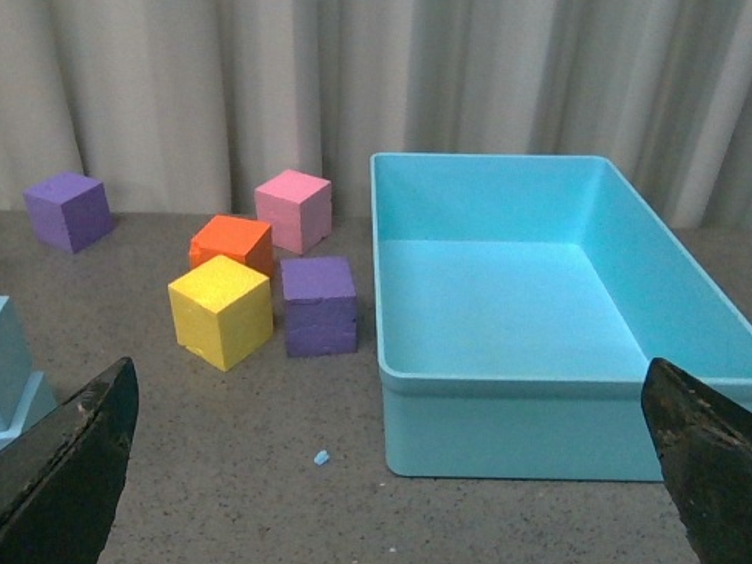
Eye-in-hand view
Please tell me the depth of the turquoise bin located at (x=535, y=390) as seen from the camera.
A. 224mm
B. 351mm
B. 351mm
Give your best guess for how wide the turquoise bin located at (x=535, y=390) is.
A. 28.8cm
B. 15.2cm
A. 28.8cm
